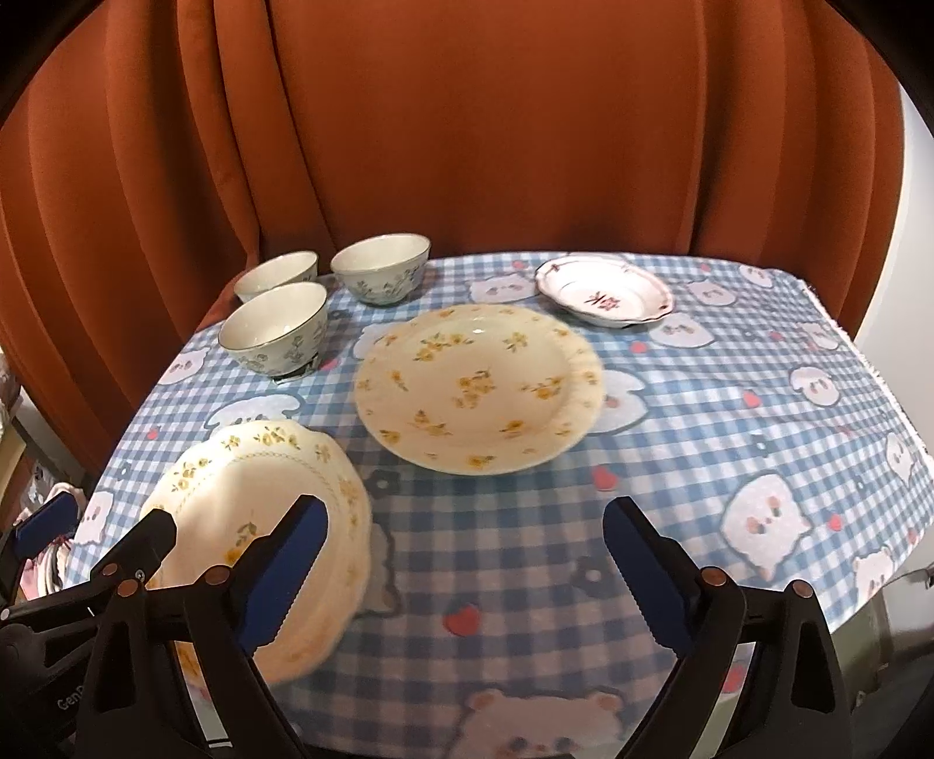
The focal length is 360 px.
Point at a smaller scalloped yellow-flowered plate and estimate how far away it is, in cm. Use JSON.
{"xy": [465, 388], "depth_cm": 31.2}
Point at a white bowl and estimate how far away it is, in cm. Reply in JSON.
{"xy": [380, 270], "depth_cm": 36.7}
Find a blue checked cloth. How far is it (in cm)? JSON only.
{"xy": [501, 633], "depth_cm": 17.5}
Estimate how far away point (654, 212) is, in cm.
46.1
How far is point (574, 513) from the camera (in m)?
0.228
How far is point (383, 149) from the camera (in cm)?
39.6
